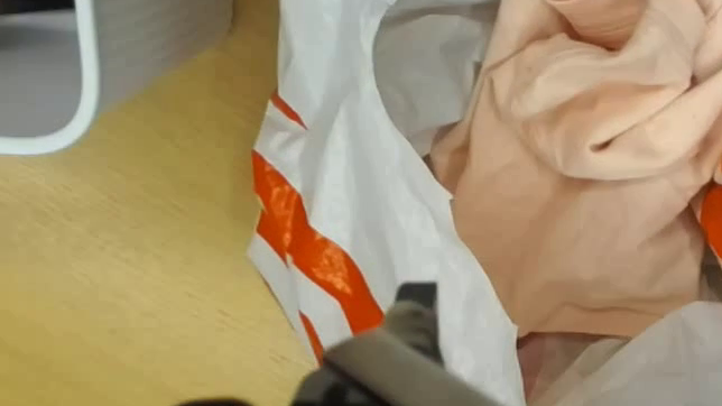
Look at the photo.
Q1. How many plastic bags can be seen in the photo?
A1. There is one plastic bag.

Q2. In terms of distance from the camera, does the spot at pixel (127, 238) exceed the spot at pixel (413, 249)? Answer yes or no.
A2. Yes.

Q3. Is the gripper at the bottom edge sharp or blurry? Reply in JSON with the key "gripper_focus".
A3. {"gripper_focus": "blurry"}

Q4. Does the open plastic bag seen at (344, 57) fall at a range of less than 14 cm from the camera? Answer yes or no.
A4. No.

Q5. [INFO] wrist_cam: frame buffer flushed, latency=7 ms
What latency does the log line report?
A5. The log line reports a latency of 7 ms.

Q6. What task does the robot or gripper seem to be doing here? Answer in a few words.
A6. Bagging or unbagging fabric

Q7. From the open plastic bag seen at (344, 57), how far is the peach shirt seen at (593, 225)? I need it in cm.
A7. 12.7

